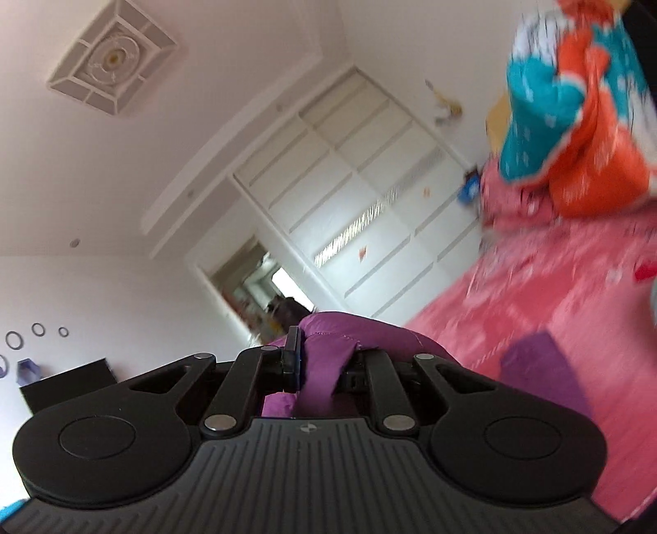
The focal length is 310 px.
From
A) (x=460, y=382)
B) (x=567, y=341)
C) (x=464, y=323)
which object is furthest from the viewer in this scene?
(x=464, y=323)

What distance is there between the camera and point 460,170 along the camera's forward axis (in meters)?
2.317

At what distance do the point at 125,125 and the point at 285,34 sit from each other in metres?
1.263

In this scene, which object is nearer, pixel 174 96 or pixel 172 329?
pixel 174 96

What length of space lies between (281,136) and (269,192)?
573mm

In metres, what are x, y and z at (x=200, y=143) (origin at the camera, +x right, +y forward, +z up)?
(-1.001, 2.123, 1.021)

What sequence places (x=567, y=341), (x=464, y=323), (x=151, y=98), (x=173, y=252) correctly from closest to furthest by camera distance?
1. (x=567, y=341)
2. (x=464, y=323)
3. (x=151, y=98)
4. (x=173, y=252)

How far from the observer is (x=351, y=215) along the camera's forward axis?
8.645 ft

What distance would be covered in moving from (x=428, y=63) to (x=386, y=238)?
1.505 meters

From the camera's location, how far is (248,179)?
280.0cm

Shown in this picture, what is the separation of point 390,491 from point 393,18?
82.95 inches

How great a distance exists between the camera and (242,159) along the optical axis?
8.827 feet

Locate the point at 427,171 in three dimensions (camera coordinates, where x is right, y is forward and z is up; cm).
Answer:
(90.9, 250.0, 88.3)

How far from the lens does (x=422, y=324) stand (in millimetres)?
1239

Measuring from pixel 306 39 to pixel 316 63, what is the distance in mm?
327

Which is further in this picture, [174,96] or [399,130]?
[399,130]

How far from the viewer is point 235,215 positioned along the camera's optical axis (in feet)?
10.039

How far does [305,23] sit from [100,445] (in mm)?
2436

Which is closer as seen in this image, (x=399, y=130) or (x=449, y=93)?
(x=449, y=93)

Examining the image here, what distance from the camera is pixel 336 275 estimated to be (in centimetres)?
269.1

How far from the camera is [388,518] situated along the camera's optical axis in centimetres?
3.4

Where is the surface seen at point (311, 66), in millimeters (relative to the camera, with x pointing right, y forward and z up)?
(-118, 2162, 1744)

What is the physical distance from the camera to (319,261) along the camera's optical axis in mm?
2712
